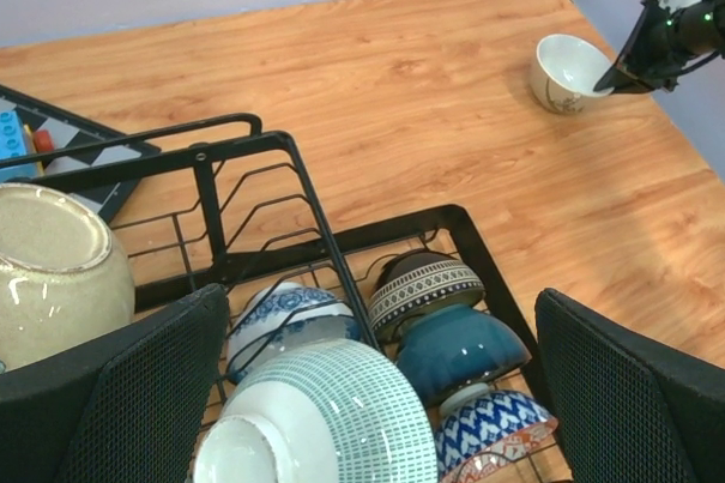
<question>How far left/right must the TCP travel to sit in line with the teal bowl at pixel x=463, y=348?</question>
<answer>6.3 cm to the right.</answer>
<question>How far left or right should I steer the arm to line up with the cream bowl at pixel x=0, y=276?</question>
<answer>14.8 cm to the left.</answer>
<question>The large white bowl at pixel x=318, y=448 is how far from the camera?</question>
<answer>19.5 cm.</answer>
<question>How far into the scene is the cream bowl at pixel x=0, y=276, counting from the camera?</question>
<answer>19.8 cm.</answer>
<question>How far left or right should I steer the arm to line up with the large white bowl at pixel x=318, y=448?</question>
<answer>2.3 cm to the left.</answer>
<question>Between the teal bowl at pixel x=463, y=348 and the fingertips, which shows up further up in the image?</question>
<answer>The fingertips.</answer>
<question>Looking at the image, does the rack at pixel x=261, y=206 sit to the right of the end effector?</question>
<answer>Nope.</answer>
